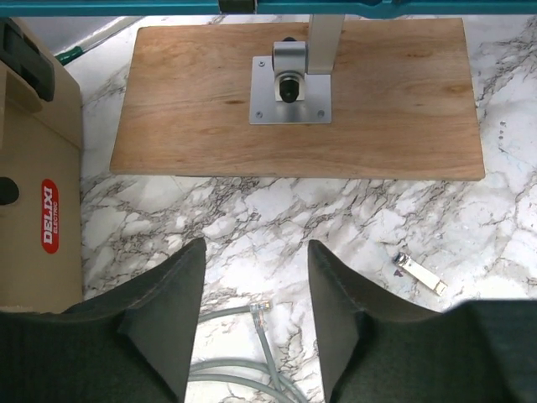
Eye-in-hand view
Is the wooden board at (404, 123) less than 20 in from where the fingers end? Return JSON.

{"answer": true}

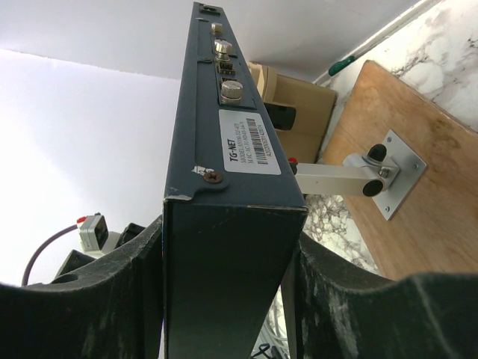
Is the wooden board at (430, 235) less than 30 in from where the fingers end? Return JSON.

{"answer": true}

